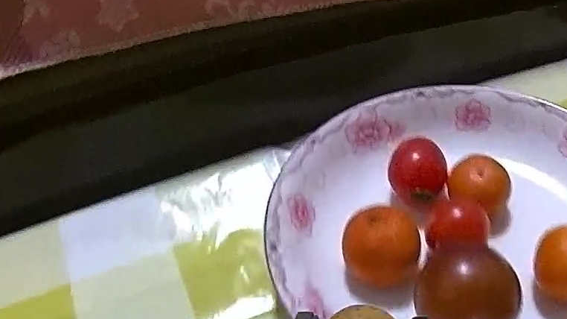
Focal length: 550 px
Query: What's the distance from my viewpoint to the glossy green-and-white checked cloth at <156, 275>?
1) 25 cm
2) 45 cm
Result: 1
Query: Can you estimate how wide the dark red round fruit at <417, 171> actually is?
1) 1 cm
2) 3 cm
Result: 2
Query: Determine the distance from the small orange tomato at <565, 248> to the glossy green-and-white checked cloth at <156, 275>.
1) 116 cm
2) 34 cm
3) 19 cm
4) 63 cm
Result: 3
